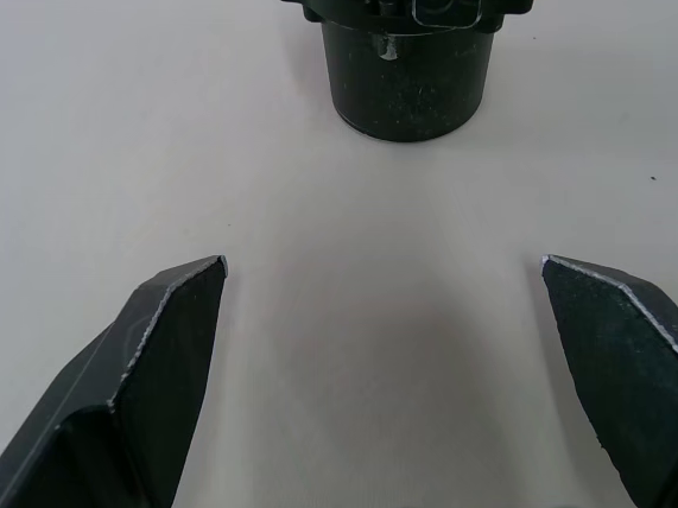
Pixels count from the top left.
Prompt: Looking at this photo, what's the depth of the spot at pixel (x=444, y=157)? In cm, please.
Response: Around 13.2cm.

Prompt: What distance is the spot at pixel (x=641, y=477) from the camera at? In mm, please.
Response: The camera is 68mm from the spot at pixel (x=641, y=477).

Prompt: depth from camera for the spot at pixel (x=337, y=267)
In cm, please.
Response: Around 11.8cm.

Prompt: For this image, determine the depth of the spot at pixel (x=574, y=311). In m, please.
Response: Estimated at 0.085m.

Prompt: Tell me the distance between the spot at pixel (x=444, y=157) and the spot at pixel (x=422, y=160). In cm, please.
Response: About 0.7cm.

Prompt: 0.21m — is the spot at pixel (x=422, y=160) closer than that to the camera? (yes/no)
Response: yes

